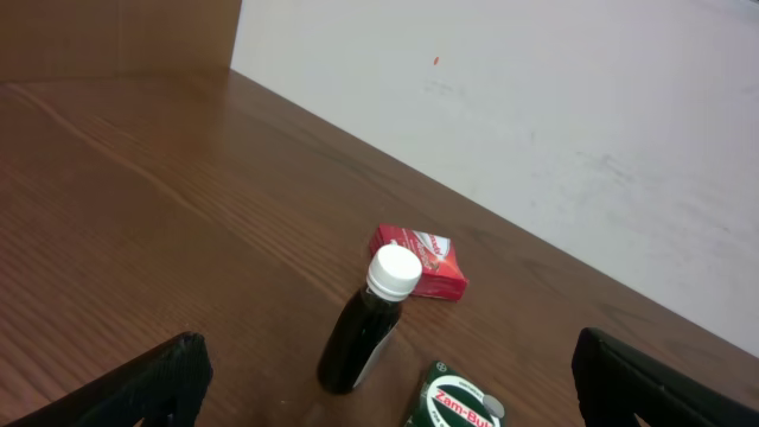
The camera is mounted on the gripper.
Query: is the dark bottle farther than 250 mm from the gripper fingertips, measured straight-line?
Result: No.
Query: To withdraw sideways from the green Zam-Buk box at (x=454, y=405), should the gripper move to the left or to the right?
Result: left
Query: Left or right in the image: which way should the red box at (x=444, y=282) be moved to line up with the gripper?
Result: left
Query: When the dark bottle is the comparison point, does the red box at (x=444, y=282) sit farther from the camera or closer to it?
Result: farther
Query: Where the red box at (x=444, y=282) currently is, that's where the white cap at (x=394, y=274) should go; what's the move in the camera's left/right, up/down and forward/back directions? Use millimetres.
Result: right 53, down 33 and forward 159
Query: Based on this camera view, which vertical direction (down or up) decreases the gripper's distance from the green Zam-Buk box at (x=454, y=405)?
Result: down
